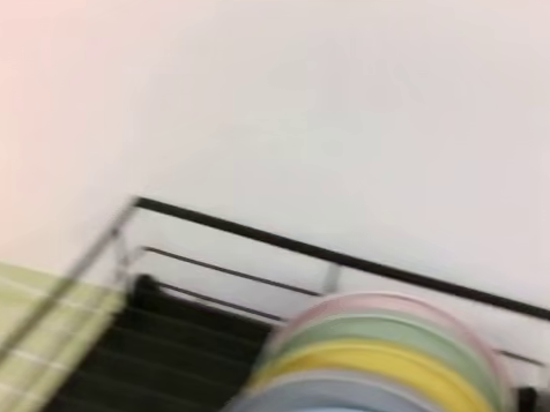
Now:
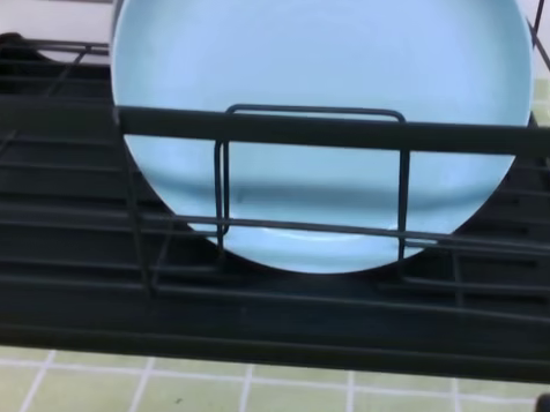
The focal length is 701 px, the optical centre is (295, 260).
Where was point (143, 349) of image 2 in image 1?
out of view
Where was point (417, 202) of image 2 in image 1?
out of view
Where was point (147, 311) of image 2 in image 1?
out of view
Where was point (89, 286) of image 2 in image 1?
out of view
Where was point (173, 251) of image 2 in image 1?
out of view
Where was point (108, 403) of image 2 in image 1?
out of view
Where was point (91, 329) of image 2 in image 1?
out of view
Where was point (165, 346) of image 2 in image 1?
out of view
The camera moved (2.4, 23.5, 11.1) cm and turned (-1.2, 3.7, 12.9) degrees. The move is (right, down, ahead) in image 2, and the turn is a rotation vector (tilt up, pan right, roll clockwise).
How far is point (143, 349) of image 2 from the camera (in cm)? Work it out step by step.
Match in image 1: out of view, so can't triangulate
Depth by eye: about 32.0 cm
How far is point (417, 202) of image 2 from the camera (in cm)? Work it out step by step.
Match in image 1: out of view, so can't triangulate
Depth by eye: about 35.6 cm
